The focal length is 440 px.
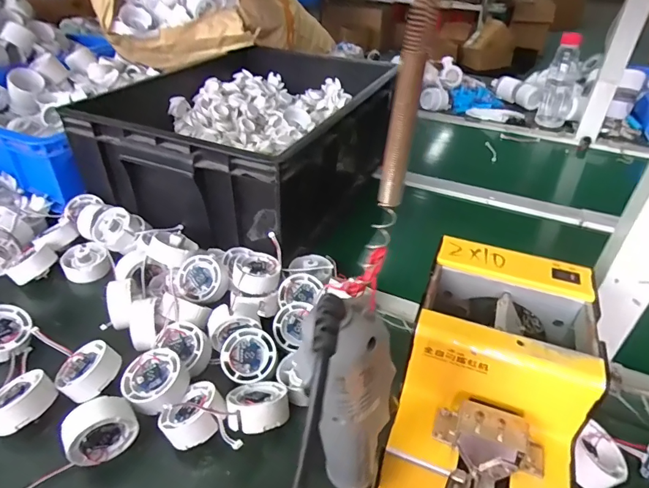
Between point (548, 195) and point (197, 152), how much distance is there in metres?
0.938

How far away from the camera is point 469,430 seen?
29.6cm

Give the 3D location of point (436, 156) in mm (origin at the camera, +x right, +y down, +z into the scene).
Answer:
(306, -239, 1192)

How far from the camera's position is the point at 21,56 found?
93.5 centimetres

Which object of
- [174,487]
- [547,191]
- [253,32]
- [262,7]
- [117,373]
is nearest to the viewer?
[174,487]

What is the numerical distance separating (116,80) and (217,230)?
0.513m

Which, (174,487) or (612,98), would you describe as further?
(612,98)

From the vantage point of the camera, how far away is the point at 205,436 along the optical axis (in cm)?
36.7

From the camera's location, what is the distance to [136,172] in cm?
58.0

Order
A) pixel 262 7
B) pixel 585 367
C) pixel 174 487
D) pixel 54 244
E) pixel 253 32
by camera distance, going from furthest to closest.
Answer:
pixel 262 7, pixel 253 32, pixel 54 244, pixel 174 487, pixel 585 367

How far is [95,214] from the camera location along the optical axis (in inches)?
23.66

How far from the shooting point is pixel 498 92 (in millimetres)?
1163

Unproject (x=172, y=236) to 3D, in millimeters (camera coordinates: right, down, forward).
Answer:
(-185, -9, 529)

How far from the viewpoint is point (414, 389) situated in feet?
1.100

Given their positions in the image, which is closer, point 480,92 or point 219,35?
point 219,35

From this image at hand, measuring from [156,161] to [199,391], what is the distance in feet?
0.974

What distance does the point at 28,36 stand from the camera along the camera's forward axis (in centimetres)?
93.5

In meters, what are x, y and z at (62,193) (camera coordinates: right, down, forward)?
(-0.378, -0.073, 0.630)

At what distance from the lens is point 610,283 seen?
38.1 centimetres

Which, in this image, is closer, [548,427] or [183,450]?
[548,427]

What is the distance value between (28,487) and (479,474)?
352 millimetres

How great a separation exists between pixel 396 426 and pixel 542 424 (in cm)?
10.3

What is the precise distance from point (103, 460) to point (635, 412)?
0.488m
